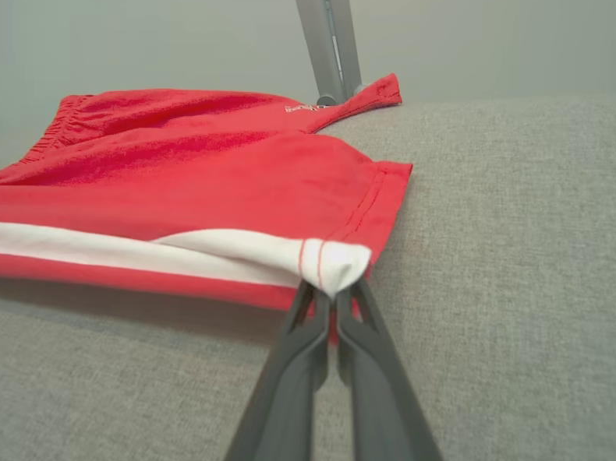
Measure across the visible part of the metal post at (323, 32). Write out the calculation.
True size ≈ 7.2 cm
Edges: (304, 35), (353, 28)
Size in the image = √((353 - 304)² + (35 - 28)²) = 49 px
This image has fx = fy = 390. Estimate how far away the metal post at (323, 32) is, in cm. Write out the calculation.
Depth = focal length × true size / size in the image = 390 × 7.2 / 49 = 57.3 cm
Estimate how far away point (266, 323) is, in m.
0.165
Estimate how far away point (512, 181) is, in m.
0.200
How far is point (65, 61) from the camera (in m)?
0.743
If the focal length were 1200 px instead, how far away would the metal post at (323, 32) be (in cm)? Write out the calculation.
Depth = focal length × true size / size in the image = 1200 × 7.2 / 49 = 176.3 cm
